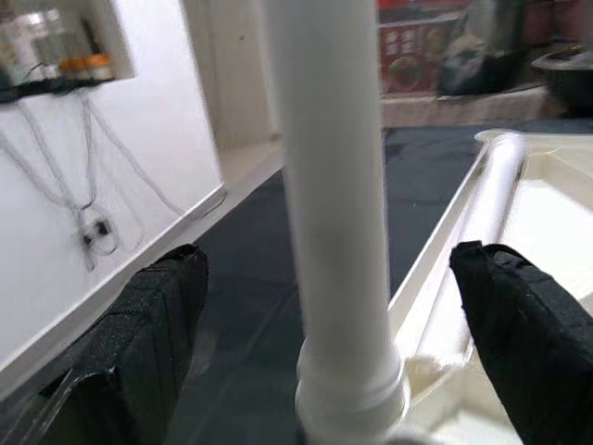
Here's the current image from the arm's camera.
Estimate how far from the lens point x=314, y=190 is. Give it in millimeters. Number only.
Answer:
119
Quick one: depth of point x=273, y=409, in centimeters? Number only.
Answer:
21.2
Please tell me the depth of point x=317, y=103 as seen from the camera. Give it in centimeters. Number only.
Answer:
10.5
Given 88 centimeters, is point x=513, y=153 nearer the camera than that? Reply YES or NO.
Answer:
YES.
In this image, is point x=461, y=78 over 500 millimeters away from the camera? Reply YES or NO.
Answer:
YES.
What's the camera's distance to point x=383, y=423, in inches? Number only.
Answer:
6.1
